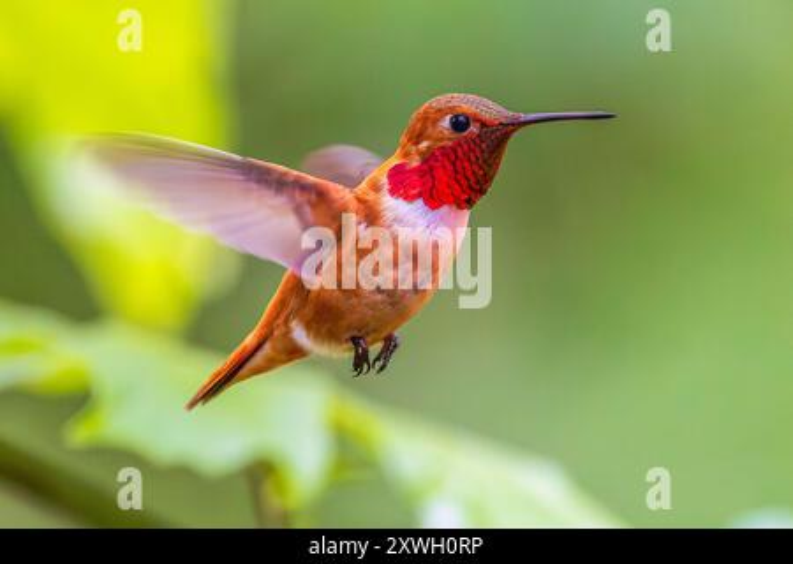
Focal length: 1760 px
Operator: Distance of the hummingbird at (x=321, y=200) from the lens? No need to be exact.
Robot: around 29 cm
